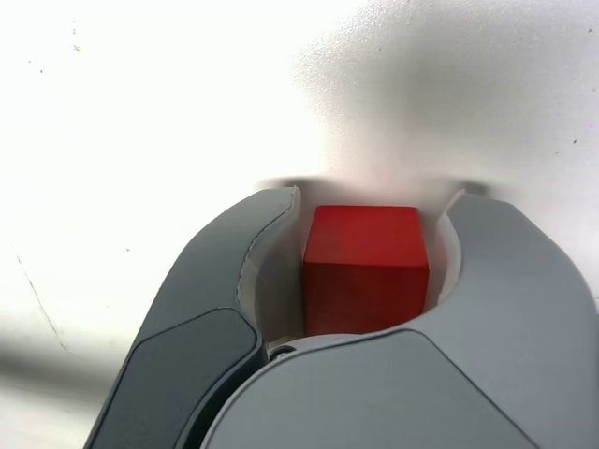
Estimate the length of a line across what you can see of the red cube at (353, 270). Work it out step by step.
Real size ≈ 3.9 cm
Opposite edges: (303, 270), (428, 270)
Apparent size = 428 − 303 = 125 px
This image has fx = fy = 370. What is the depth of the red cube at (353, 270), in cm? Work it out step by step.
Distance = focal length × real size / apparent size = 370 × 3.9 / 125 = 11.5 cm
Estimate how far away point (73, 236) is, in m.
0.183
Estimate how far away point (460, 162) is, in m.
0.133
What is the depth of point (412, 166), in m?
0.136
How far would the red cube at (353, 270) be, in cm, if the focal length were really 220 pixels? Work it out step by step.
Distance = focal length × real size / apparent size = 220 × 3.9 / 125 = 6.9 cm
